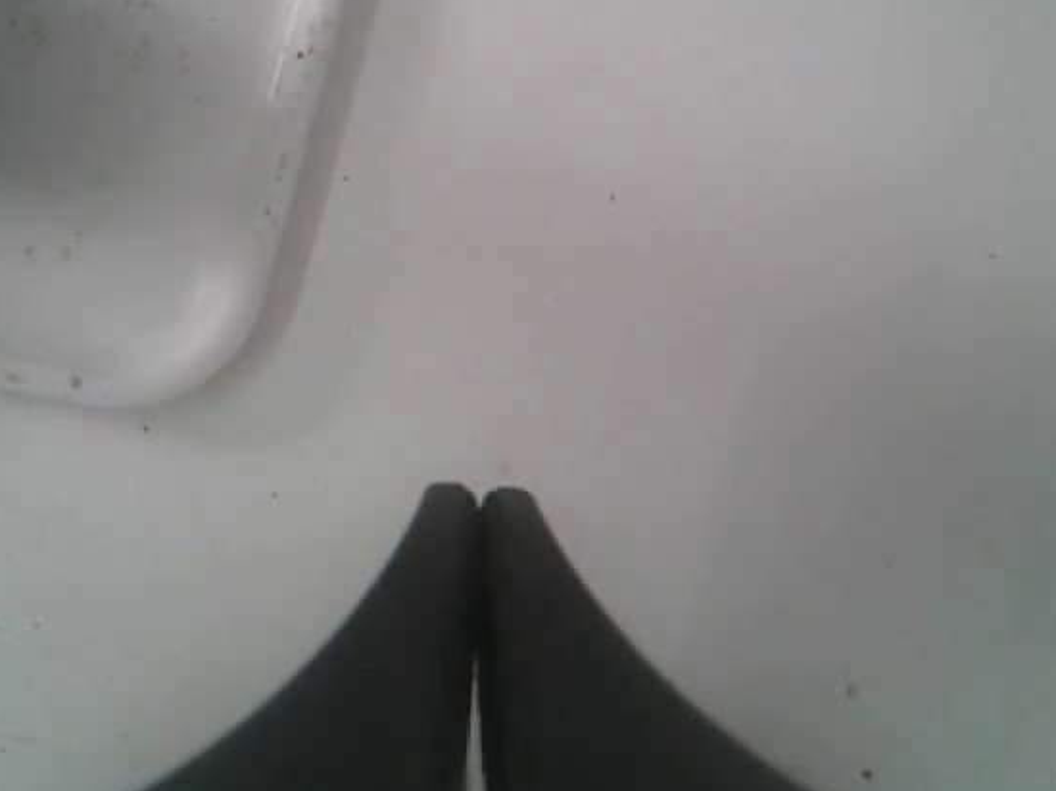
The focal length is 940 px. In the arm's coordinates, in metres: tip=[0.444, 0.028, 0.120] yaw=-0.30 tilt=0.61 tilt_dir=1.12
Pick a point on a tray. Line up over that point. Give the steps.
Tray: at (95, 64)
Spot straight below the gripper: (416, 558)
Gap right in the picture: about -0.087 m
Gap up in the picture: about 0.124 m
Picture right, in the arm's axes = (cos(yaw), sin(yaw)) = (cos(-0.30), sin(-0.30)) = (0.955, -0.296)
Picture up, in the arm's axes = (-sin(yaw), cos(yaw)) = (0.296, 0.955)
Move = gap right * picture right + gap up * picture up = -0.087 * (0.955, -0.296) + 0.124 * (0.296, 0.955) = (-0.046, 0.144) m
Goal = tip + move = (0.444, 0.028) + (-0.046, 0.144) = (0.398, 0.172) m
Distance to move = sqrt((-0.046)^2 + 0.144^2) = 0.151 m
Lined up before the move (within 0.02 m)? 0.151 >= 0.02, so no
